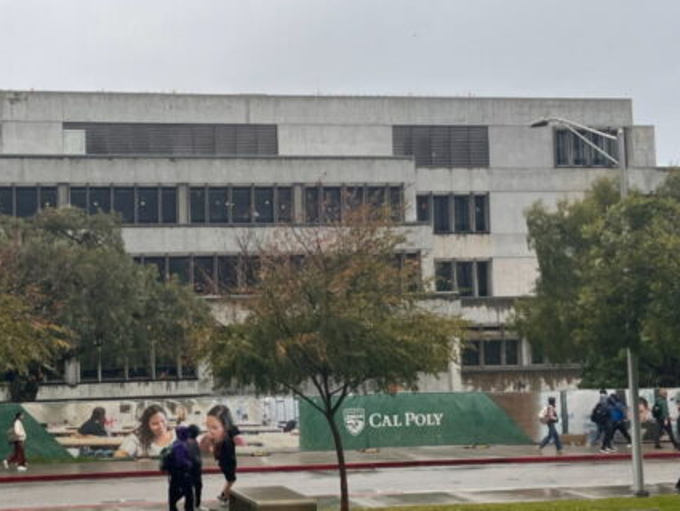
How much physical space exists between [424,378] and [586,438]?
14.4 meters

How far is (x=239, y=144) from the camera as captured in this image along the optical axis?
6093cm

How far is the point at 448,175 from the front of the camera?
6255 centimetres

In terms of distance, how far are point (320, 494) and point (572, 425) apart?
16.0m

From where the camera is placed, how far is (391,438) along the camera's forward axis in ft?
134

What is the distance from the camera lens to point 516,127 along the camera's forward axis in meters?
64.2

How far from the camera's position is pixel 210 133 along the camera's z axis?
60.7 metres

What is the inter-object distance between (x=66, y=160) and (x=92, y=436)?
19201 millimetres

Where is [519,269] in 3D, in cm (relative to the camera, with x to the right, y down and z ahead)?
(835, 66, 6320)

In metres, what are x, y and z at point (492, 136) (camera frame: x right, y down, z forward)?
(7.17, -5.61, 63.72)

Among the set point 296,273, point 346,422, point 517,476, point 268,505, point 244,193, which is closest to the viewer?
point 268,505

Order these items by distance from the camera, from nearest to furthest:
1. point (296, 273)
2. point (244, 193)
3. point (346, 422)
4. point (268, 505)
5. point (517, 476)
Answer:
point (268, 505) < point (296, 273) < point (517, 476) < point (346, 422) < point (244, 193)

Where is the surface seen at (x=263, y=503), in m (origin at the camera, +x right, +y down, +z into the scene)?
(-0.94, 3.03, 16.33)

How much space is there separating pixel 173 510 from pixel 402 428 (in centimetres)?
1944

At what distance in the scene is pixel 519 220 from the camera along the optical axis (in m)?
63.6

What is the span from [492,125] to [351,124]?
22.7 ft

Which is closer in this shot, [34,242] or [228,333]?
[228,333]

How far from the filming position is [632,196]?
23.6 metres

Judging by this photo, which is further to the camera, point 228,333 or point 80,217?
point 80,217

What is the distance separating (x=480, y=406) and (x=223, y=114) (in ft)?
78.2

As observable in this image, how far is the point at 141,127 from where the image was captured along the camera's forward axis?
5959 cm

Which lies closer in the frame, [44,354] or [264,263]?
[264,263]

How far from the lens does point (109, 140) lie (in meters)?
59.2
